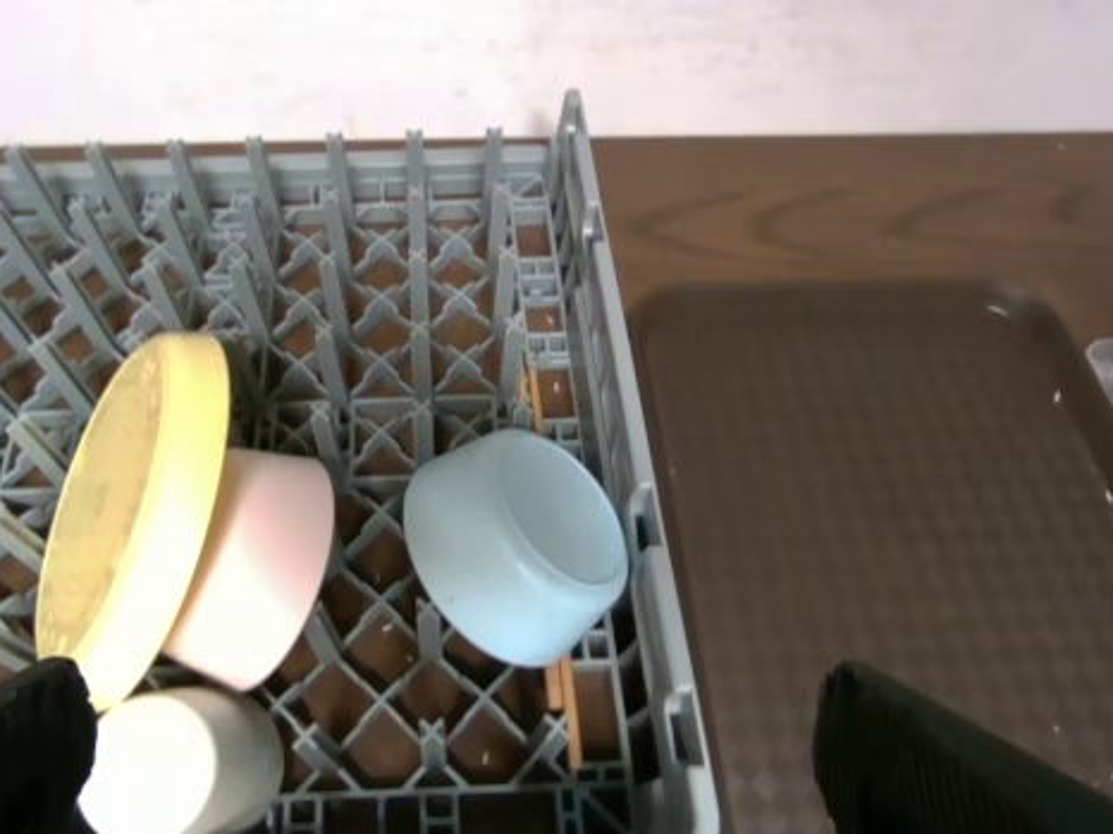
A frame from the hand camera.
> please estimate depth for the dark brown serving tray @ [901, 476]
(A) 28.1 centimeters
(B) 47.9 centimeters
B
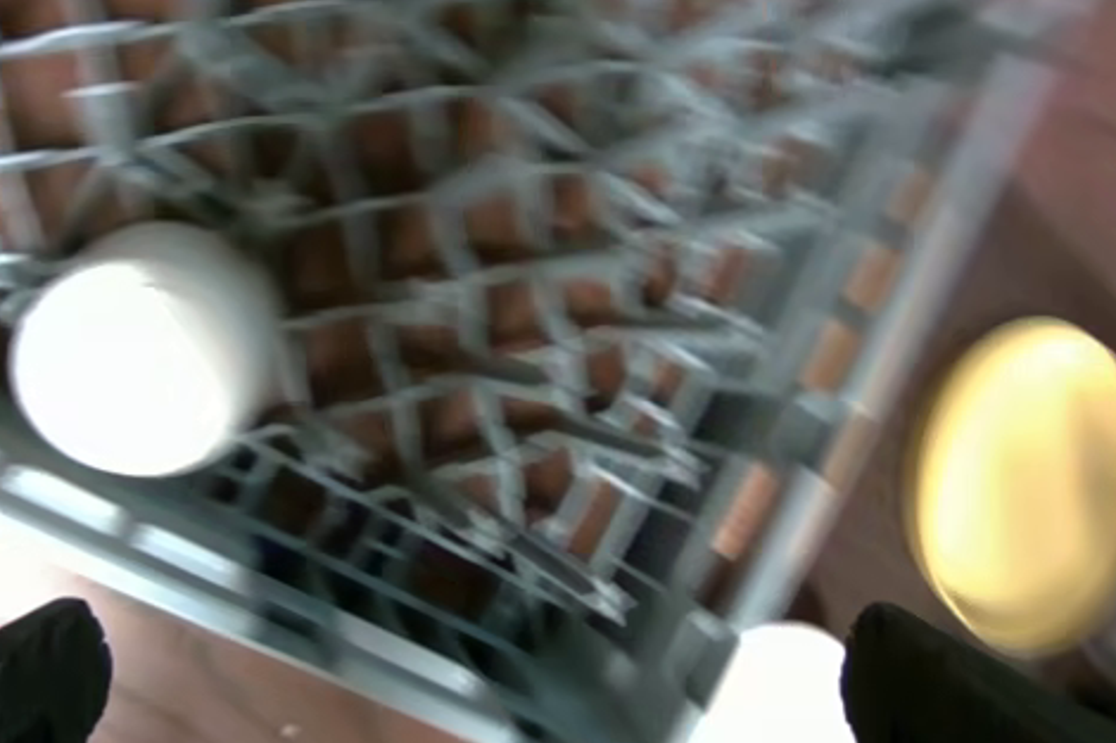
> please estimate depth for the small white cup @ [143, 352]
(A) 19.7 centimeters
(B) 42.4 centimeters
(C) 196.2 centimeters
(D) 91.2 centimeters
A
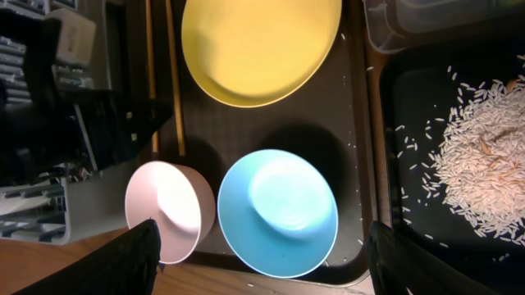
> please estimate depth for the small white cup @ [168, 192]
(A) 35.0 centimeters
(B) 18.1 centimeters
A
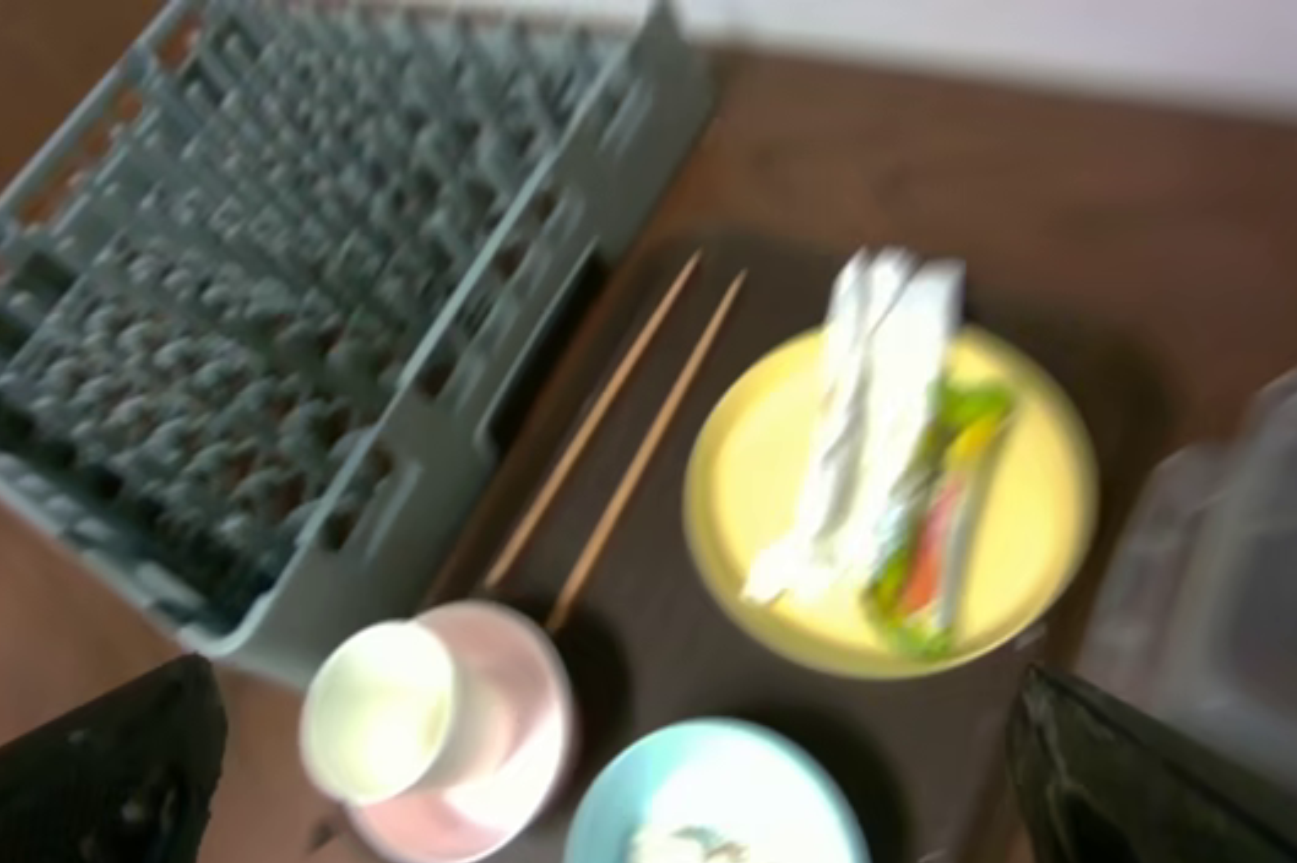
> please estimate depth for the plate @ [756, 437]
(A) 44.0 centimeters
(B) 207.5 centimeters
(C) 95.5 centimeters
A
